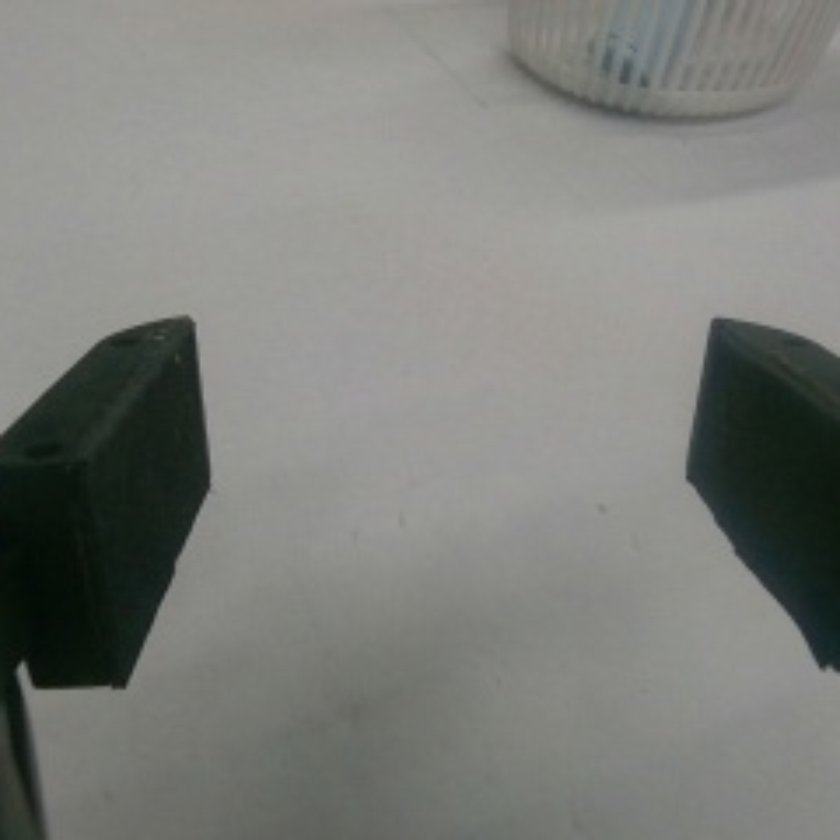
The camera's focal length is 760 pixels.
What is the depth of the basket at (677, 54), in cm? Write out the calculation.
Actual size: about 11.6 cm
Edge pixels: (512, 59), (820, 59)
Size in the image = 820 - 512 = 308 px
Depth = focal length * actual size / size in the image = 760 * 11.6 / 308 = 28.6 cm
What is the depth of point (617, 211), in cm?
23.8
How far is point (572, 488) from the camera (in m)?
0.163
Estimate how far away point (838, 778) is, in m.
0.127
